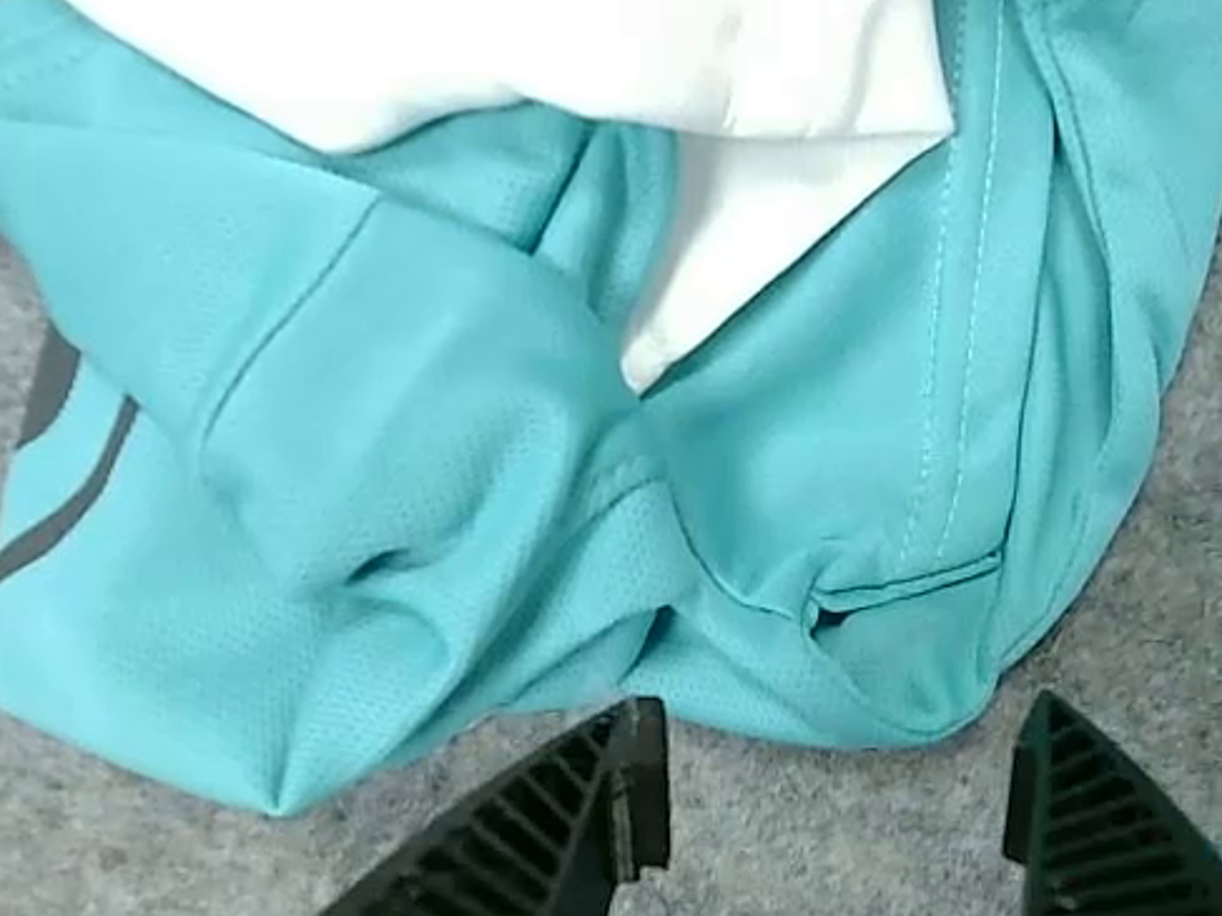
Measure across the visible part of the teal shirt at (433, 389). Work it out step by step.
Real size ~ 17.7 cm
Edges: (34, 401), (1171, 369)
Size in the image = sqrt((1171 - 34)**2 + (401 - 369)**2) = 1137 px
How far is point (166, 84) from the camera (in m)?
0.156
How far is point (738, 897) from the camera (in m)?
0.197
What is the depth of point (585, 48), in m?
0.143
